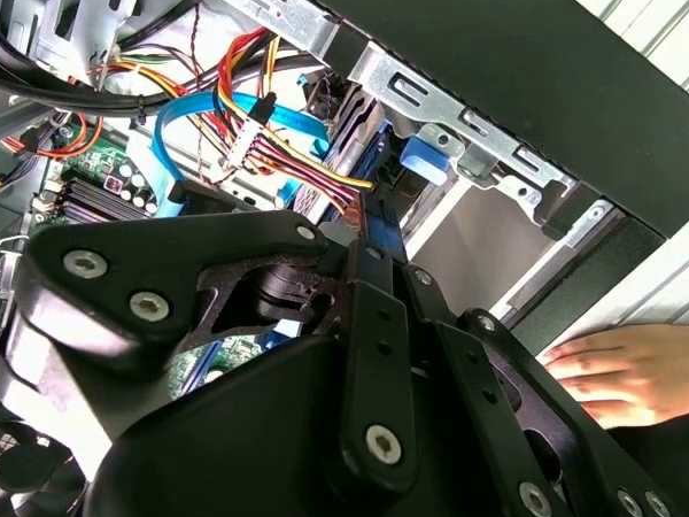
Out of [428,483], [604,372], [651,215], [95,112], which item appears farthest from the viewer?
[604,372]

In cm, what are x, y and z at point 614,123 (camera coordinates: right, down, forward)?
(8.1, -4.0, 13.4)

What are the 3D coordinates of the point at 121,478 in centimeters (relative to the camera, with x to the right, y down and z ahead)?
(-2.6, 2.6, 5.3)

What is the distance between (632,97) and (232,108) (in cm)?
12.0

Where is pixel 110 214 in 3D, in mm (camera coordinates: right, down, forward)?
(-164, -31, 316)

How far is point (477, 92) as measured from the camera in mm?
129

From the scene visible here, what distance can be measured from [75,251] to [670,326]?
0.472 meters

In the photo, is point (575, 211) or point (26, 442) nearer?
point (575, 211)

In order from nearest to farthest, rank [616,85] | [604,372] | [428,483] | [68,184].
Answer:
1. [428,483]
2. [616,85]
3. [68,184]
4. [604,372]

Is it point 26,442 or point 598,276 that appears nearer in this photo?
point 598,276

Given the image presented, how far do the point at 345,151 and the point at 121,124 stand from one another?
0.193m

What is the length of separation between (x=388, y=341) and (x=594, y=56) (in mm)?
102

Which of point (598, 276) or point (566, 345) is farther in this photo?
point (566, 345)

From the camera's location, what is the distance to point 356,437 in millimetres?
64

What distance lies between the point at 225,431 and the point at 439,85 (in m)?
0.111

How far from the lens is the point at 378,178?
0.525 feet

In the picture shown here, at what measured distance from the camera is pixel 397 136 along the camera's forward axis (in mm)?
162

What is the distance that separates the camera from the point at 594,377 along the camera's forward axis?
1.285ft

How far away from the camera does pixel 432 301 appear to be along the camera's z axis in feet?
0.391

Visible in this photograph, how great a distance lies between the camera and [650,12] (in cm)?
27.5

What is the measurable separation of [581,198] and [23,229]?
14.51 inches

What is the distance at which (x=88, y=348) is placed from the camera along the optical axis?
6.6cm

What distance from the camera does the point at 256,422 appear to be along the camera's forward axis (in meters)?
0.067
